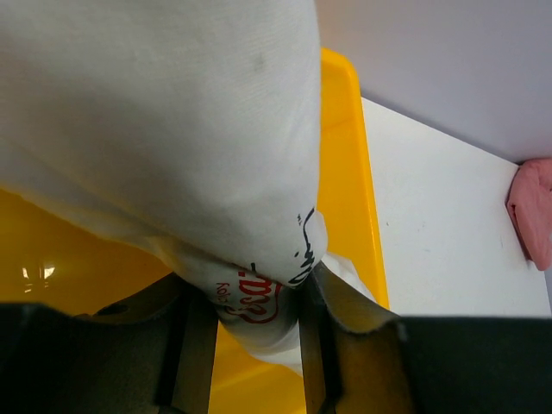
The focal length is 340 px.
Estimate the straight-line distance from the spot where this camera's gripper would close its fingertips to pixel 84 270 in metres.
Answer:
0.11

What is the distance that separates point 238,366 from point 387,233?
0.735 ft

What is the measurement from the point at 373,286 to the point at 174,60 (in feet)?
0.73

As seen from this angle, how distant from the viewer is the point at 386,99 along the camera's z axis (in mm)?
400

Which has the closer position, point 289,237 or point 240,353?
point 289,237

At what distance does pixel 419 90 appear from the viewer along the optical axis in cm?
38.5

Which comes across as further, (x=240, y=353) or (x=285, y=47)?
(x=240, y=353)

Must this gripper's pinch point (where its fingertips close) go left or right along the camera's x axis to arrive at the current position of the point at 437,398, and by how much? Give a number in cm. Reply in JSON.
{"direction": "right", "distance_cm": 2.0}

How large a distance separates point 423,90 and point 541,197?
1.755 ft

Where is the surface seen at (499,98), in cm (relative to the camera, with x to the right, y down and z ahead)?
(28.3, -13.9, 41.9)

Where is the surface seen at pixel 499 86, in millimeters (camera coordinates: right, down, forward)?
(262, -143, 389)

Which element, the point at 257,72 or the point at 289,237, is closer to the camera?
the point at 257,72

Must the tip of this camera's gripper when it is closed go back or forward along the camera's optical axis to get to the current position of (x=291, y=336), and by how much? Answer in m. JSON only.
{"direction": "back", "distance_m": 0.022}

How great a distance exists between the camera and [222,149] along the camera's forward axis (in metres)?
0.07

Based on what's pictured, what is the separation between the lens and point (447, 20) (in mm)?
268

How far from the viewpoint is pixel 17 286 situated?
0.551 feet

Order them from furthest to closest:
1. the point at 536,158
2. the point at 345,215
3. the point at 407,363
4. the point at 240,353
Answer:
the point at 536,158 → the point at 345,215 → the point at 240,353 → the point at 407,363

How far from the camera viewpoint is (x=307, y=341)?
0.09 metres

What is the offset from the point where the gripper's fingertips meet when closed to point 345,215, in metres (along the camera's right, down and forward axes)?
(0.061, -0.013, 0.112)

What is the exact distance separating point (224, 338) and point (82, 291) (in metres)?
0.10

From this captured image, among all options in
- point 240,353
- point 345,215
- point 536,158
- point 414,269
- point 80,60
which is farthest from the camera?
point 536,158

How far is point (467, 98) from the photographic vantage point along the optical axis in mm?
413

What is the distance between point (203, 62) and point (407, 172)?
0.41 meters

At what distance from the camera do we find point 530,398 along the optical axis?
0.095 feet

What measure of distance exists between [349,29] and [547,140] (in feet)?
1.78

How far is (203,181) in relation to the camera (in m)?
0.07

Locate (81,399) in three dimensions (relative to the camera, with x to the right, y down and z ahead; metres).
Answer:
(-0.026, 0.025, 0.044)
